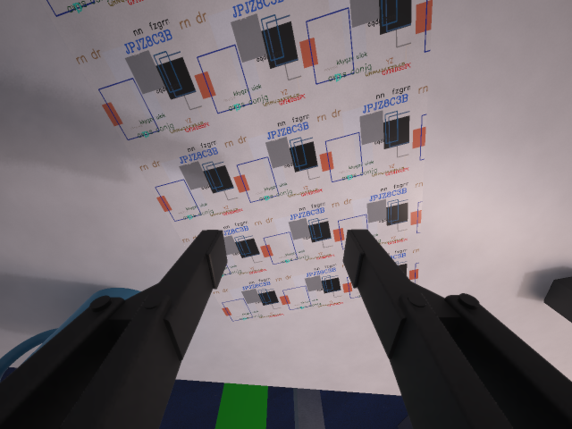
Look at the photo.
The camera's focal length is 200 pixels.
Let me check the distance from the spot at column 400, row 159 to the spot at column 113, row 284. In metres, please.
0.288 metres.
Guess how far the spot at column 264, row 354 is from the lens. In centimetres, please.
26.5 centimetres.
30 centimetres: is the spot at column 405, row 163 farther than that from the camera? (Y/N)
N.
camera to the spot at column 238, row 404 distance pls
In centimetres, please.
114.6 centimetres.
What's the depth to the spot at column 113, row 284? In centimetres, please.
20.5 centimetres.
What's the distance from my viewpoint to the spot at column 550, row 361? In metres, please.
0.289 metres.
